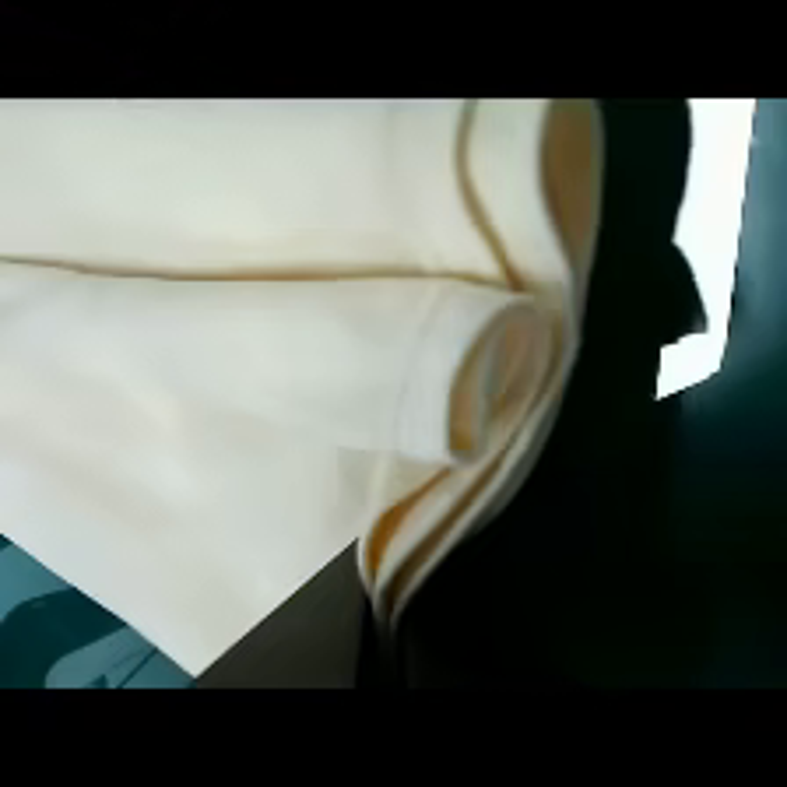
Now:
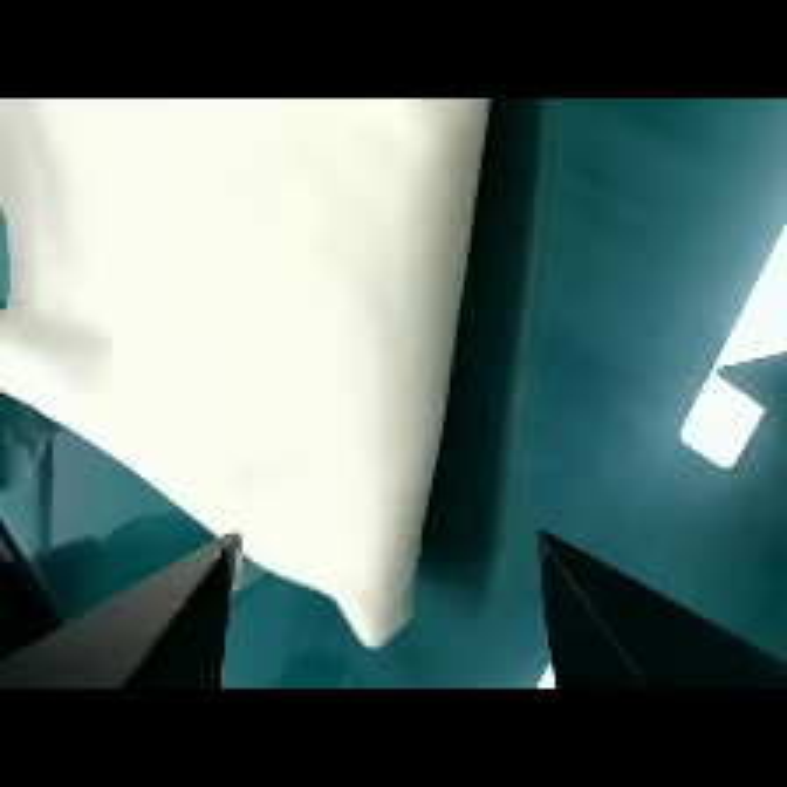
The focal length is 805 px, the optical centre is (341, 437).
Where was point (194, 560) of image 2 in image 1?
on the gripper
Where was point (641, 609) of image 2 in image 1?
on the gripper
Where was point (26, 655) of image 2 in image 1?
on the gripper
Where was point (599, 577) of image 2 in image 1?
on the gripper
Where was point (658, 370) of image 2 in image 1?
out of view
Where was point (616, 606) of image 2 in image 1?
on the gripper
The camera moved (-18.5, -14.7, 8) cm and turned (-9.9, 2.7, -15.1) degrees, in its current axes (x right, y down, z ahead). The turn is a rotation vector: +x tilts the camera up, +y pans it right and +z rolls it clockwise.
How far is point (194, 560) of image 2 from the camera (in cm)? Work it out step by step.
Same point in image 1: it moves with the camera, so can't triangulate
Depth by eye ≈ 15.1 cm
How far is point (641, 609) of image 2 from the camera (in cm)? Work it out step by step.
Same point in image 1: it moves with the camera, so can't triangulate
Depth by eye ≈ 13.2 cm
